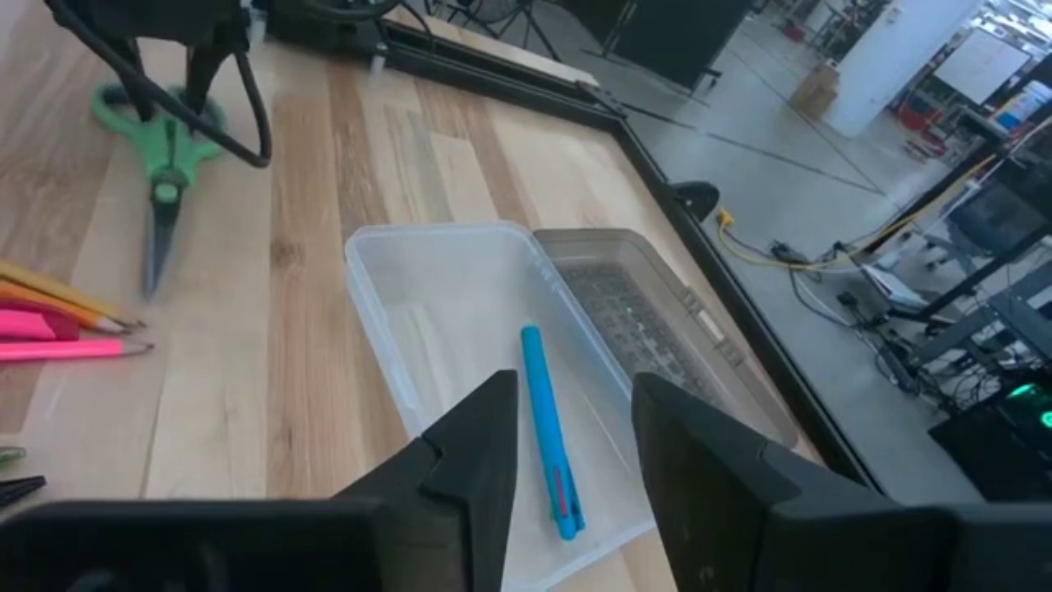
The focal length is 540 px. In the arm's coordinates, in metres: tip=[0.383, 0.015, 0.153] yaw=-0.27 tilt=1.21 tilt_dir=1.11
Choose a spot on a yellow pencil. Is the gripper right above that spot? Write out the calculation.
Yellow pencil: at (12, 272)
Spot straight below the gripper: below the image
Error right in the image ~ -0.183 m
Error up in the image ~ 0.108 m
Image right, in the arm's axes = (cos(yaw), sin(yaw)) = (cos(-0.27), sin(-0.27)) = (0.964, -0.267)
Image up, in the arm's axes = (-sin(yaw), cos(yaw)) = (0.267, 0.964)
Move = error right * image right + error up * image up = -0.183 * (0.964, -0.267) + 0.108 * (0.267, 0.964) = (-0.148, 0.153) m
Goal = tip + move = (0.383, 0.015) + (-0.148, 0.153) = (0.235, 0.168) m
Length of the move = sqrt((-0.148)**2 + 0.153**2) = 0.213 m
Lined up (within 0.02 m)? 0.213 >= 0.02, so no
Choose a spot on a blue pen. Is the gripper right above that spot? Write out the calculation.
Blue pen: at (567, 515)
Spot straight below the gripper: below the image
Error right in the image ~ 0.085 m
Error up in the image ~ 0.054 m
Image right, in the arm's axes = (cos(yaw), sin(yaw)) = (cos(-0.27), sin(-0.27)) = (0.964, -0.267)
Image up, in the arm's axes = (-sin(yaw), cos(yaw)) = (0.267, 0.964)
Move = error right * image right + error up * image up = 0.085 * (0.964, -0.267) + 0.054 * (0.267, 0.964) = (0.096, 0.029) m
Goal = tip + move = (0.383, 0.015) + (0.096, 0.029) = (0.479, 0.044) m
Length of the move = sqrt(0.096**2 + 0.029**2) = 0.100 m
Lined up (within 0.02 m)? 0.100 >= 0.02, so no
